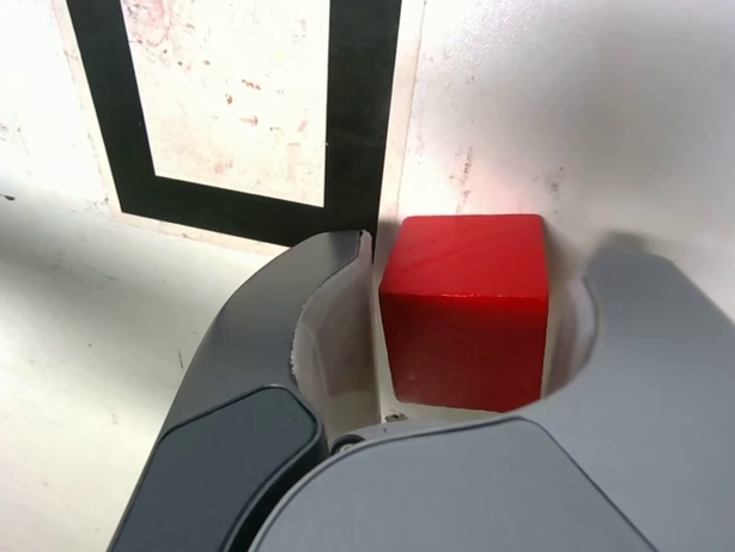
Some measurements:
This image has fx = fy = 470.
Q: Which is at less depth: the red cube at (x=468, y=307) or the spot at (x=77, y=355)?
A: The red cube at (x=468, y=307)
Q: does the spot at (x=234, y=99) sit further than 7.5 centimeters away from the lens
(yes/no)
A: Yes
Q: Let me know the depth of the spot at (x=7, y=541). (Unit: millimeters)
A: 455 millimeters
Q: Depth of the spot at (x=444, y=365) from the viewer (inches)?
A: 4.8 inches
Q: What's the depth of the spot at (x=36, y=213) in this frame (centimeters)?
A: 18.6 centimeters
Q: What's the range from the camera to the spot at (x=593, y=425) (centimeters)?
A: 6.1 centimeters
